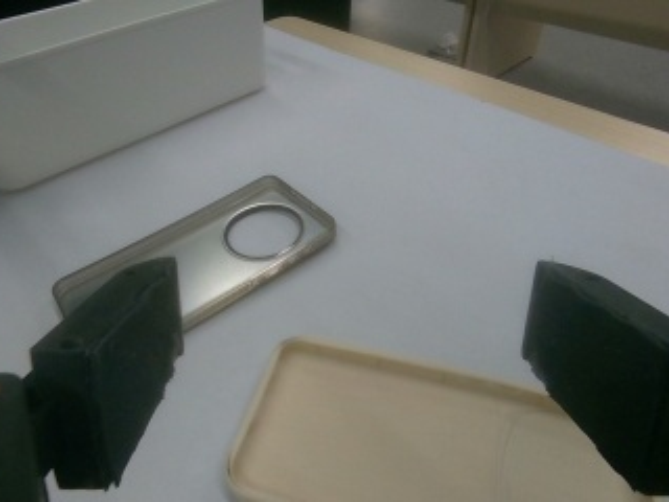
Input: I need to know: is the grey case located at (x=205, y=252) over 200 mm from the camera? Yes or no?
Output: Yes.
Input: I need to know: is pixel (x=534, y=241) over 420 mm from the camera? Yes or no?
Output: No.
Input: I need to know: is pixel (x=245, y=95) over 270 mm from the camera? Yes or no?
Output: Yes.
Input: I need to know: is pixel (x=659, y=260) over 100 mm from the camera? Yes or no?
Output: Yes.
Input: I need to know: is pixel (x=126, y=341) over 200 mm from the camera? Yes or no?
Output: No.
